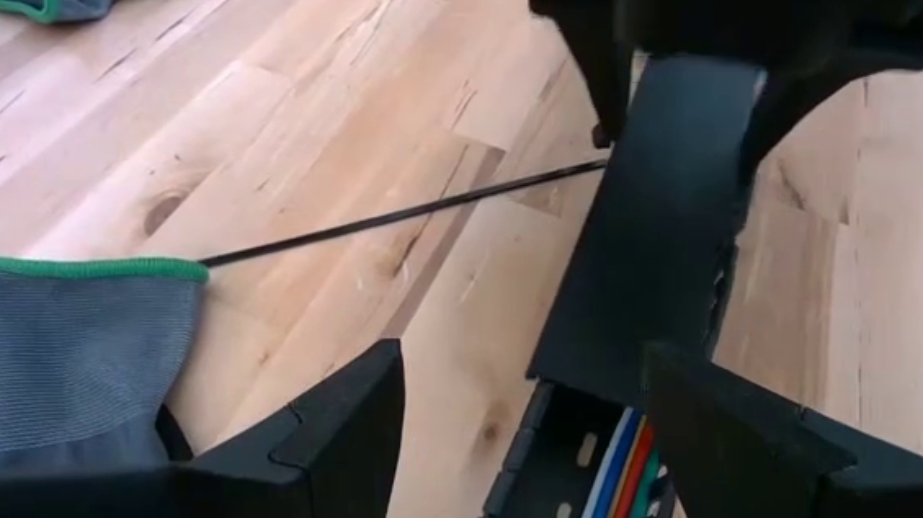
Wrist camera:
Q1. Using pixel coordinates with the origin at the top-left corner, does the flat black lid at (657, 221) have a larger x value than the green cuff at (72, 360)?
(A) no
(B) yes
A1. B

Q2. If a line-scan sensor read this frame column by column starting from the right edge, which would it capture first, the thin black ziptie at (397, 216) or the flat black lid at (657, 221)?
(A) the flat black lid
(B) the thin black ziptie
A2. A

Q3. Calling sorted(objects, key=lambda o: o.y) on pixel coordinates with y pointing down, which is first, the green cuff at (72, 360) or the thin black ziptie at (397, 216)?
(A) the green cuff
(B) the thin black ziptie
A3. B

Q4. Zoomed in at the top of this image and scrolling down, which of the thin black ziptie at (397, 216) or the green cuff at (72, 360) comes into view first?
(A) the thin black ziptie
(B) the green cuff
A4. A

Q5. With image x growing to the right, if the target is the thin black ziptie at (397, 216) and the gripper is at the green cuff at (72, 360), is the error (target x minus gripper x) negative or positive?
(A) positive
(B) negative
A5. A

